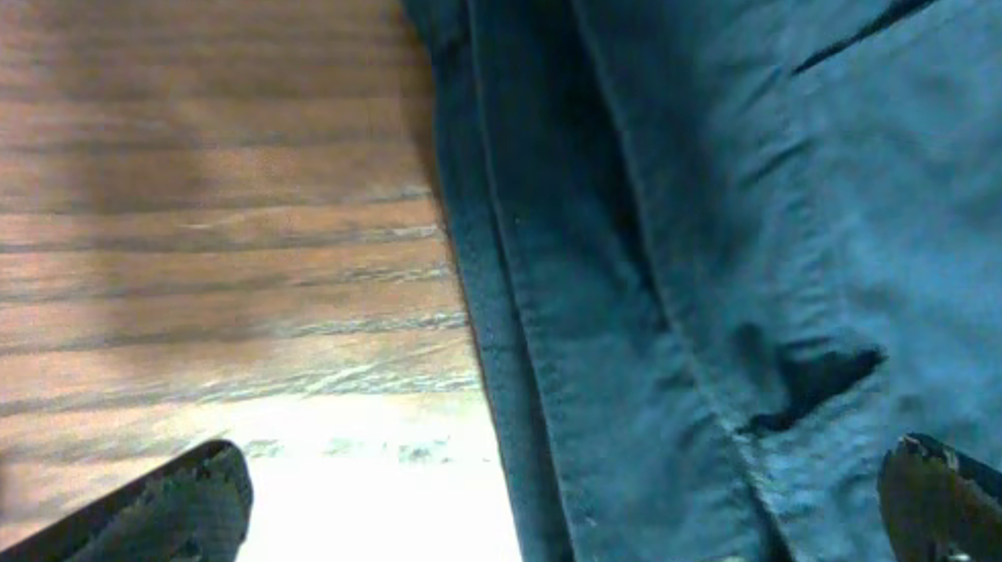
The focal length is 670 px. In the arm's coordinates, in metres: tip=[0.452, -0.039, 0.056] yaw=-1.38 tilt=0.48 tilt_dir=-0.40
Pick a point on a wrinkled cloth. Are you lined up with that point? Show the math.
Wrinkled cloth: at (829, 103)
Where the gripper would land: (487, 362)
Error right in the picture ~ 0.092 m
Error up in the picture ~ 0.065 m
Picture right, in the arm's axes = (cos(yaw), sin(yaw)) = (cos(-1.38), sin(-1.38)) = (0.190, -0.982)
Picture up, in the arm's axes = (-sin(yaw), cos(yaw)) = (0.982, 0.190)
Move = error right * picture right + error up * picture up = 0.092 * (0.190, -0.982) + 0.065 * (0.982, 0.190) = (0.081, -0.078) m
Goal = tip + move = (0.452, -0.039) + (0.081, -0.078) = (0.533, -0.117) m
Length of the move = sqrt(0.081**2 + (-0.078)**2) = 0.112 m
Lined up (within 0.02 m)? 0.112 >= 0.02, so no
